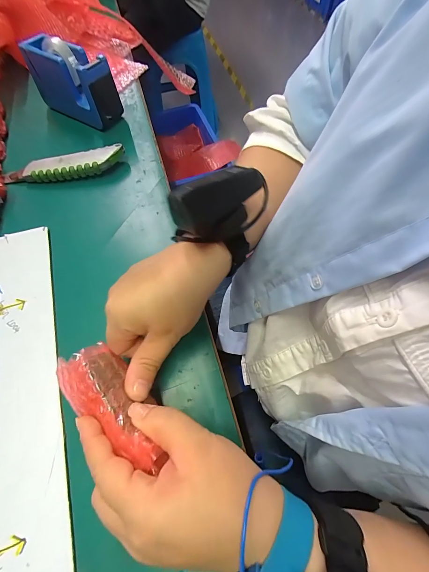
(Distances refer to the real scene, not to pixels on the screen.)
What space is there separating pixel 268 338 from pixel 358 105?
0.623 feet

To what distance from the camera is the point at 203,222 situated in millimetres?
186

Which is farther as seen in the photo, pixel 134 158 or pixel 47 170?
pixel 134 158

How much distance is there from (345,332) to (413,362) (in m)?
0.038

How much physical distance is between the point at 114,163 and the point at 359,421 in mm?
381

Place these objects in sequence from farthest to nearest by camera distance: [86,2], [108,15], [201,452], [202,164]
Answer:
[202,164] → [108,15] → [86,2] → [201,452]

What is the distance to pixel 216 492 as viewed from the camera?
5.52 inches

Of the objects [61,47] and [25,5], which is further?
[25,5]

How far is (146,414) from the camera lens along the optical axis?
176 mm

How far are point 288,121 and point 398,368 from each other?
9.42 inches

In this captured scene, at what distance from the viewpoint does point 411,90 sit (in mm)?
134

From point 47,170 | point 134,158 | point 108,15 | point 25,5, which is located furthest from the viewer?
point 108,15

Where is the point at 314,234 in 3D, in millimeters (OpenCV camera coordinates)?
(72, -37, 189)

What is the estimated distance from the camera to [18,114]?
0.426 meters

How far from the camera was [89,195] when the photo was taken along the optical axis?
0.341 meters

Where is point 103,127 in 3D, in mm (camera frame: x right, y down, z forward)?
(-165, -235, 391)

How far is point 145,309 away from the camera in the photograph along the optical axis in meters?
0.188

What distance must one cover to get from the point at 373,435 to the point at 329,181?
16.3cm

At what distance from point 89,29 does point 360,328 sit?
2.203ft

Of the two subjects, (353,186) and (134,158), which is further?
(134,158)

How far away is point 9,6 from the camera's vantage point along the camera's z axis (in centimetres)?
42.6

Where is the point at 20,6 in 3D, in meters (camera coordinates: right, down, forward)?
(-0.308, -0.444, 0.419)

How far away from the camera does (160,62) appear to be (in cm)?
59.1
